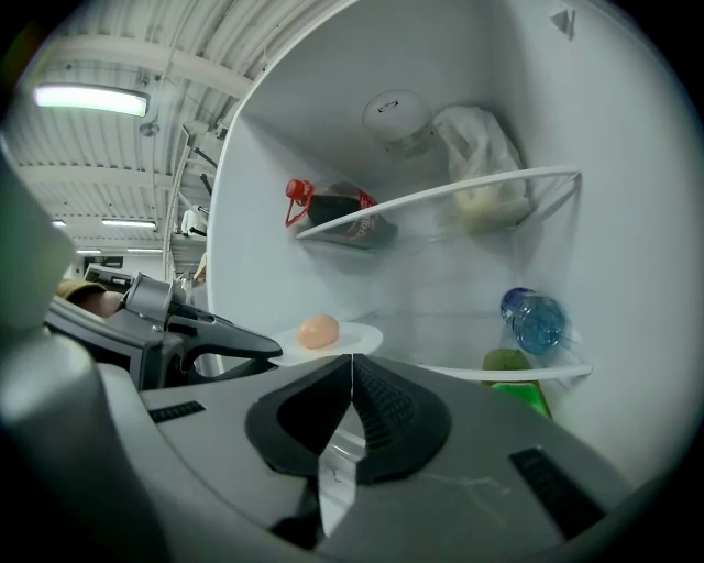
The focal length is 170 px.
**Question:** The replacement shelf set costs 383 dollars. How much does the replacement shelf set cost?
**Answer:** The replacement shelf set costs 383 dollars.

**Question:** what is distance of the white bag at pixel x=475, y=165 to the camera
No need to be exact.
**Answer:** 204 millimeters from the camera.

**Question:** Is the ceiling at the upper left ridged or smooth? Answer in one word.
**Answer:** Ridged

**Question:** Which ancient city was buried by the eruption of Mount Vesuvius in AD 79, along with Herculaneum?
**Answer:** Pompeii

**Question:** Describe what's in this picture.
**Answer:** A gripper is in front of an open white fridge holding an egg on a white surface, a dark drink bottle with a red cap, a pale plastic bag and a few other items, with a lit ceiling in the background.

